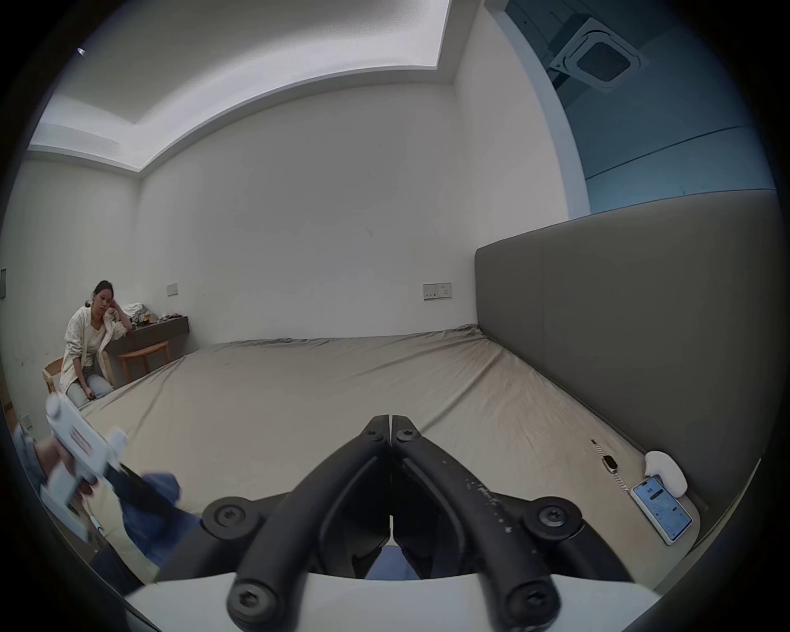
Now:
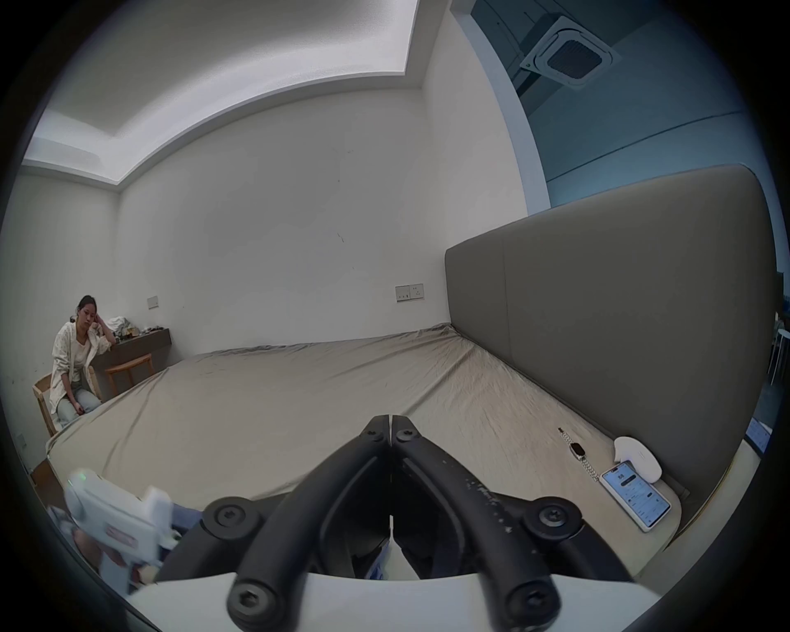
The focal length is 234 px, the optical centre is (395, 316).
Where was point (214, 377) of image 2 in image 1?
[232, 369]
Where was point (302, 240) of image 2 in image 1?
[329, 233]
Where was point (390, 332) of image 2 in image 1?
[415, 331]
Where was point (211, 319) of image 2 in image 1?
[231, 309]
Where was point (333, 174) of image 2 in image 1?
[361, 167]
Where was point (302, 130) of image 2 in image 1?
[330, 122]
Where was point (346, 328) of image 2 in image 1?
[370, 325]
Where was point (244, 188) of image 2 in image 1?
[269, 178]
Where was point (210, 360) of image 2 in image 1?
[228, 351]
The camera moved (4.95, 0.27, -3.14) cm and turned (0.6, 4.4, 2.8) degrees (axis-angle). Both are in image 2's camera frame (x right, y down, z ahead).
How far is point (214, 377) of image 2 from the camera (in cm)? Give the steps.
Same point in image 1: (232, 369)
Lens distortion: too large to triangulate
Depth ≈ 93.9 cm
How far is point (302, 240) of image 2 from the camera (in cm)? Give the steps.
Same point in image 1: (329, 233)
Lens distortion: too large to triangulate
Depth ≈ 138.1 cm
